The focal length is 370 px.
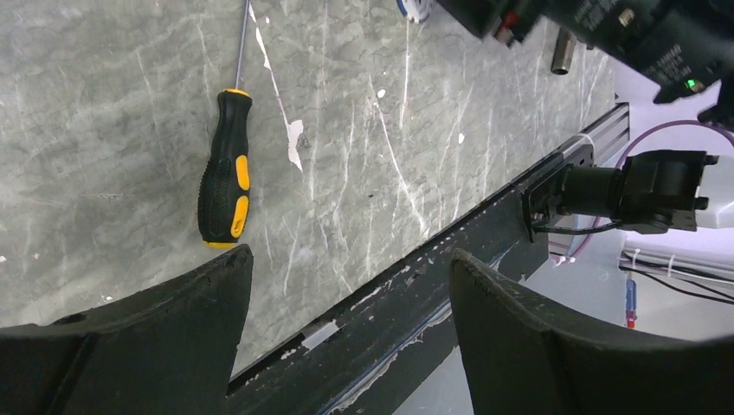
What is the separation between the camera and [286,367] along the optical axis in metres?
0.255

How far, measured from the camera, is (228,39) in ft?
0.674

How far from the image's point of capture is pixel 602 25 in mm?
220

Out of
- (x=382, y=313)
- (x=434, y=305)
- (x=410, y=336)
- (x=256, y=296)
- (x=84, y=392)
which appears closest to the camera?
(x=84, y=392)

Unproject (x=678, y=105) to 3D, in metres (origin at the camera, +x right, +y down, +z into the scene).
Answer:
(0.509, -0.171, 0.603)

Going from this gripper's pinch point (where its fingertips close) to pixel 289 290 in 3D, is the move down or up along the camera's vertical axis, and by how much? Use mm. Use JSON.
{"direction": "down", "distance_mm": 37}

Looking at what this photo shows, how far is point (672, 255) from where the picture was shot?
676 mm

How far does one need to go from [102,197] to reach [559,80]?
50.0cm

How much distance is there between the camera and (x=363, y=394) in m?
0.300

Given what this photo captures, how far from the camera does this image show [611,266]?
687 millimetres

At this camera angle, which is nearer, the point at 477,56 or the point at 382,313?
the point at 382,313

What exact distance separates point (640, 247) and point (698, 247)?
82 mm

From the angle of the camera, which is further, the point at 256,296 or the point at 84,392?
the point at 256,296

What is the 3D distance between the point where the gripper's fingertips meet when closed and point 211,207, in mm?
85

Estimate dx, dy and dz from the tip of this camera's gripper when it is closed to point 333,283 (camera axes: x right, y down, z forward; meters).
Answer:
(-0.018, 0.036, 0.124)

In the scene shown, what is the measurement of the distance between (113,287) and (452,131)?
0.281m

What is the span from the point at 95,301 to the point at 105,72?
0.359ft

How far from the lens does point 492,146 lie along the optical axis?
38.9cm

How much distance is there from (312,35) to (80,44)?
0.408 ft

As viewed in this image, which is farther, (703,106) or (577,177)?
(703,106)

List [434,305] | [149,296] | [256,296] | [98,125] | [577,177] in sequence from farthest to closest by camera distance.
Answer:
[577,177] > [434,305] > [256,296] > [98,125] > [149,296]

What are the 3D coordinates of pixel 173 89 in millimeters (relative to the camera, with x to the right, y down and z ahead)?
(-99, -62, 191)

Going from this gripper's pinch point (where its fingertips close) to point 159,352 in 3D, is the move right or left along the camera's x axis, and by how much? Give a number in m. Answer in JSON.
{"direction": "left", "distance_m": 0.039}

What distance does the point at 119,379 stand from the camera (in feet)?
0.222

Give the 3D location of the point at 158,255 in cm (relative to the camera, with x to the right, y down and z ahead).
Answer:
(-10.9, 2.4, 19.5)

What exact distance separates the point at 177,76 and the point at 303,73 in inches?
3.00

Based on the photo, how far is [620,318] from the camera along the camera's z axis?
30.39 inches
